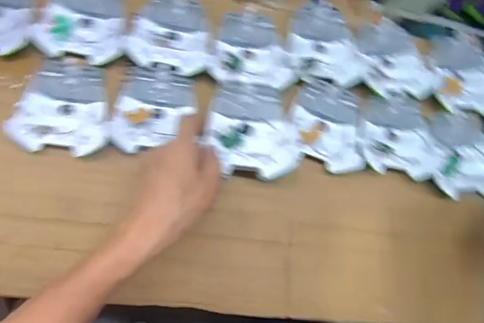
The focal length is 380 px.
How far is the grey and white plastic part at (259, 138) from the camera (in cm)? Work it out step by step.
Edges: (203, 136), (299, 137)
Actual span ≈ 10.9 cm
Apparent span = √((299 - 203)² + (137 - 136)²) = 96 px
Depth = focal length × actual span / apparent span = 380 × 10.9 / 96 = 43.1 cm
